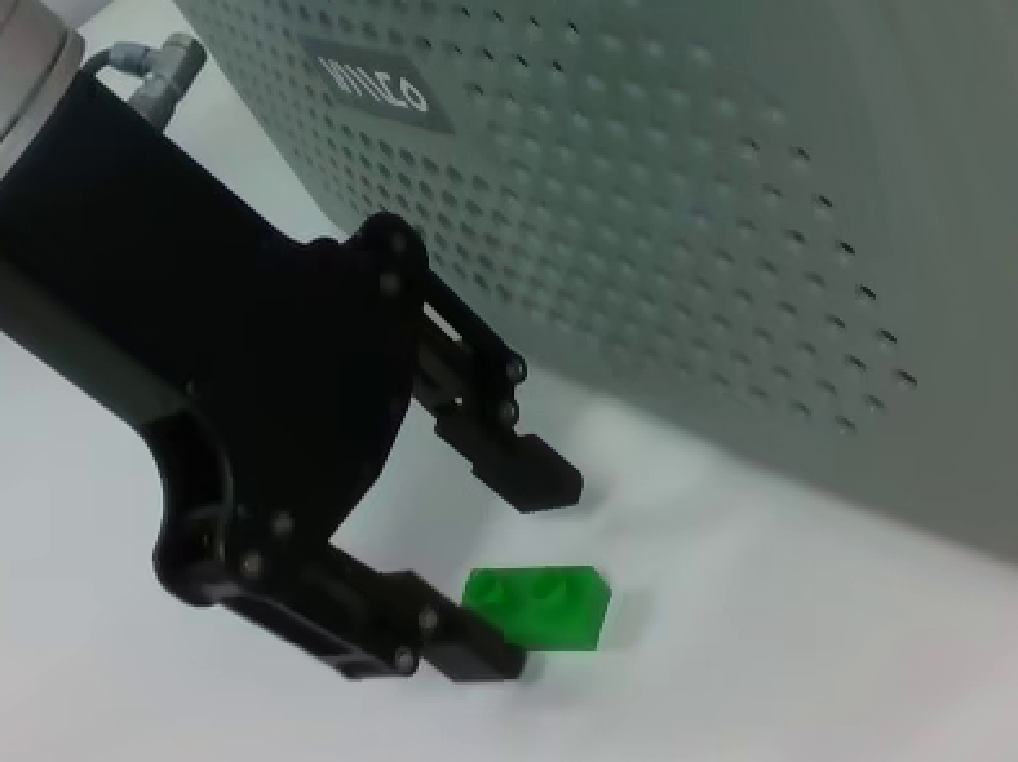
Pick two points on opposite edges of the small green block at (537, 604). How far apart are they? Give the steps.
Real span ≈ 1.7 cm
Edge pixels: (537, 566), (537, 649)
Span in pixels = 649 - 566 = 83 px
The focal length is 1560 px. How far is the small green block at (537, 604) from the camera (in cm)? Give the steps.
Distance from the camera = focal length · real span / span in pixels = 1560 · 1.7 / 83 = 32.0 cm
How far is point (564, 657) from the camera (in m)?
0.336
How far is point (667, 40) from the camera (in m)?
0.243
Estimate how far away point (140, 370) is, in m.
0.265
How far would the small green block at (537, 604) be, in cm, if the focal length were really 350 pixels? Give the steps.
Distance from the camera = focal length · real span / span in pixels = 350 · 1.7 / 83 = 7.2 cm
